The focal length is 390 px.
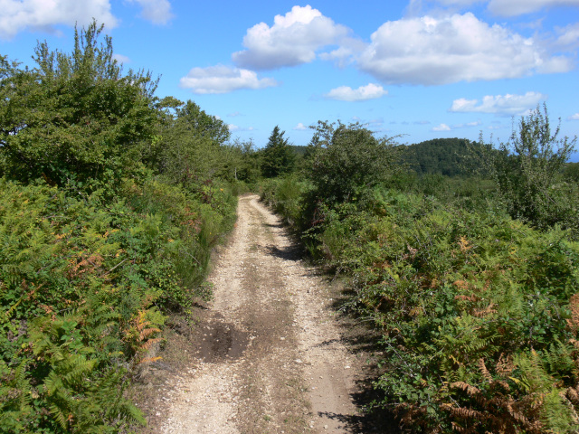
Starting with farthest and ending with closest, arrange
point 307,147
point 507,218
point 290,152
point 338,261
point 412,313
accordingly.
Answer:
point 290,152, point 307,147, point 338,261, point 507,218, point 412,313

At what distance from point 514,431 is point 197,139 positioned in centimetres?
1580

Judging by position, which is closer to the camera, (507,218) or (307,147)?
(507,218)

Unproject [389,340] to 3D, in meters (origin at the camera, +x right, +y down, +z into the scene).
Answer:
(1.12, 1.38, 4.38)

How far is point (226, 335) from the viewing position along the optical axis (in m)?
6.31

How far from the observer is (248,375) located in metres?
5.14

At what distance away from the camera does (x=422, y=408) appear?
11.3ft

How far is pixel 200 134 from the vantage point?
926 inches

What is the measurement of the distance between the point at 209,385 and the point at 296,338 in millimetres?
1767

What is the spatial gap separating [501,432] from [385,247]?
407cm

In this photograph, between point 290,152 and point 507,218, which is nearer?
point 507,218

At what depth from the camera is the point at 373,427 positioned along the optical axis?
400 centimetres

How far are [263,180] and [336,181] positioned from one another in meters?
28.0

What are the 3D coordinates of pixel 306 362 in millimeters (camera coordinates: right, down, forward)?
(237, 2055, 5539)

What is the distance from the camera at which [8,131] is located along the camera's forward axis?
7266mm

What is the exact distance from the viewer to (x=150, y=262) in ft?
18.0

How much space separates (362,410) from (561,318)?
216cm

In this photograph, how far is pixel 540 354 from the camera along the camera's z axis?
3.22 m

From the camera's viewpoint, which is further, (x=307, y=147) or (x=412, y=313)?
(x=307, y=147)

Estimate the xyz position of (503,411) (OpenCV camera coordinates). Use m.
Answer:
(1.66, 1.51, 3.04)

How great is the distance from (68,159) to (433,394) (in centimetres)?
700

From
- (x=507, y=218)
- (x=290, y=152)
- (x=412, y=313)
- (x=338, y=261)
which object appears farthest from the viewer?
(x=290, y=152)

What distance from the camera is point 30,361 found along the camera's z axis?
10.4 ft
